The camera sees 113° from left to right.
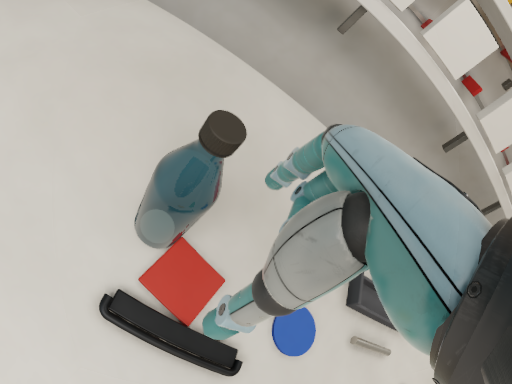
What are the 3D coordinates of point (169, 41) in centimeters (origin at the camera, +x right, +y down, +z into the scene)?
(-21.0, -36.5, 53.3)

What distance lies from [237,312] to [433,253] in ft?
0.342

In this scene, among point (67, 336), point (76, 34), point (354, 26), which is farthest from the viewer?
point (354, 26)

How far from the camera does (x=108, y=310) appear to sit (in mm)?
244

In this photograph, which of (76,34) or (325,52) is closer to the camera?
(76,34)

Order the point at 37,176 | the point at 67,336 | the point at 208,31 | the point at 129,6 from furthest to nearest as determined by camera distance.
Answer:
the point at 208,31 → the point at 129,6 → the point at 37,176 → the point at 67,336

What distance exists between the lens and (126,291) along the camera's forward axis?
0.915 feet

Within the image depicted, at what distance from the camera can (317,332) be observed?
1.322 feet

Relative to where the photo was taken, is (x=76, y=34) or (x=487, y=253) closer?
(x=487, y=253)

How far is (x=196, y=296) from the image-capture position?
1.054ft

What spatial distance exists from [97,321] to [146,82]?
0.417 meters

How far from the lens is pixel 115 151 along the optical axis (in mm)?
351

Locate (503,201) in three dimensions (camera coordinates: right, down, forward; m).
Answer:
(1.255, 0.048, 0.890)

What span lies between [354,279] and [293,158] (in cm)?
40.9

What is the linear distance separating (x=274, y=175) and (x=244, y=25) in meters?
1.411

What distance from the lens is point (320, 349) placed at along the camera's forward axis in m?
0.389

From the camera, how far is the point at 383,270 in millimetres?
66

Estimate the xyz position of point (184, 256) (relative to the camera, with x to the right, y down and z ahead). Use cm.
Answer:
(-9.8, 8.8, 33.8)

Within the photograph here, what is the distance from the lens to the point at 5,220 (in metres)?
0.217

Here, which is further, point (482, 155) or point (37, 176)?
point (482, 155)

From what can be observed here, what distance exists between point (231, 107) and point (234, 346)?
0.457 metres

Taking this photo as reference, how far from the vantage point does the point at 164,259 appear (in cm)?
32.1

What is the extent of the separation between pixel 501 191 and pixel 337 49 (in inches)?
44.79
